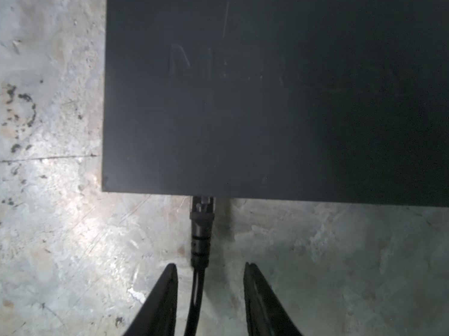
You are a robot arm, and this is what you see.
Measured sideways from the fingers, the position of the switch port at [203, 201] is 0.2 centimetres left.
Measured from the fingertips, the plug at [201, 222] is 2.5 centimetres away.
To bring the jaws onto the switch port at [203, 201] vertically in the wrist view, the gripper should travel 3.2 centimetres up.
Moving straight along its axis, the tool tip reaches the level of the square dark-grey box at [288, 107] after 2.3 centimetres.
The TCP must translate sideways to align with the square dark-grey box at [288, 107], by 3.4 centimetres right.
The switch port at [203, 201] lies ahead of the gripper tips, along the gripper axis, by 1.0 centimetres.
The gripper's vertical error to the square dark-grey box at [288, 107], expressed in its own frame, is 6.7 centimetres up.
